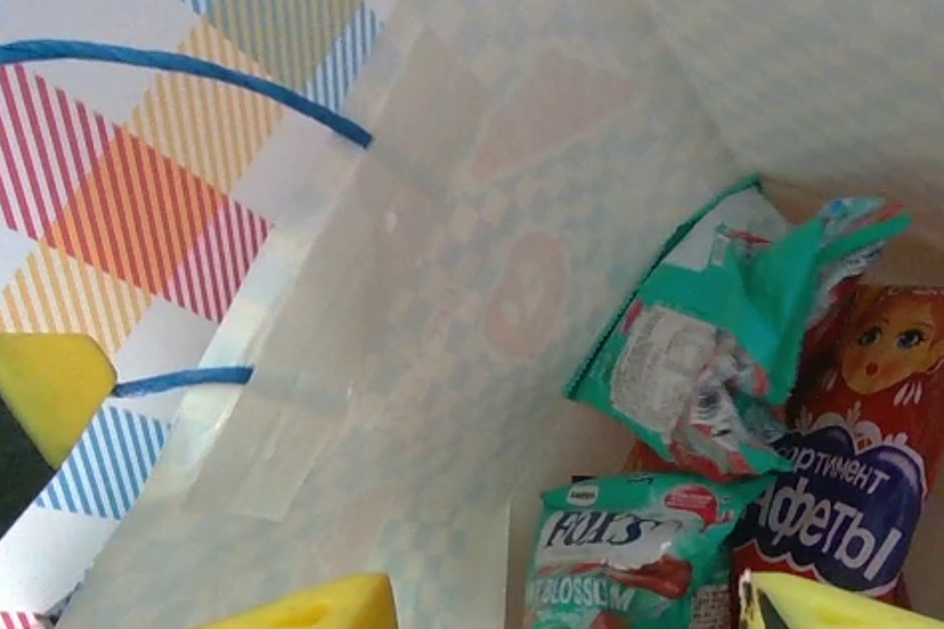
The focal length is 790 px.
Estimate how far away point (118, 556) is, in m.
0.21
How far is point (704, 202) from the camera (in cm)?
35.9
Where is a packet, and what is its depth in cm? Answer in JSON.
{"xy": [694, 365], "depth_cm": 28.7}
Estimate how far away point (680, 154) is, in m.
0.33
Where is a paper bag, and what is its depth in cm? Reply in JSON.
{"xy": [654, 26], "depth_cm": 26.7}
